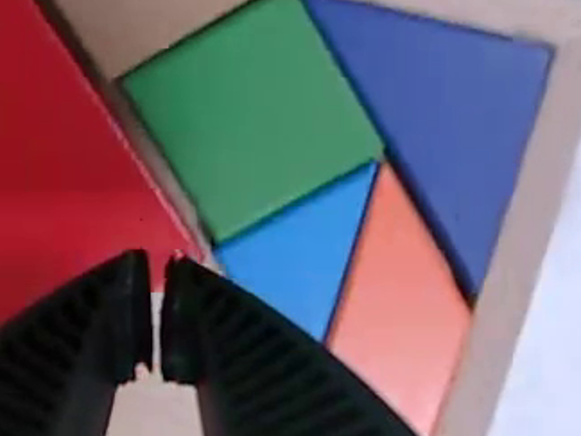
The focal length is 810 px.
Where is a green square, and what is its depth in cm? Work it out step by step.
Pixel: (253, 117)
Endpoints: (202, 28), (300, 196)
Apparent size = sqrt((300 - 202)**2 + (196 - 28)**2) = 194 px
Actual size ~ 3.4 cm
Distance = focal length * actual size / apparent size = 810 * 3.4 / 194 = 14.2 cm
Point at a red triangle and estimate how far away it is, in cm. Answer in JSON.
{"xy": [47, 189], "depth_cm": 14.6}
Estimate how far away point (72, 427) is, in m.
0.097
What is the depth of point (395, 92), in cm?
14.2
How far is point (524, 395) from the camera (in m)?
0.160
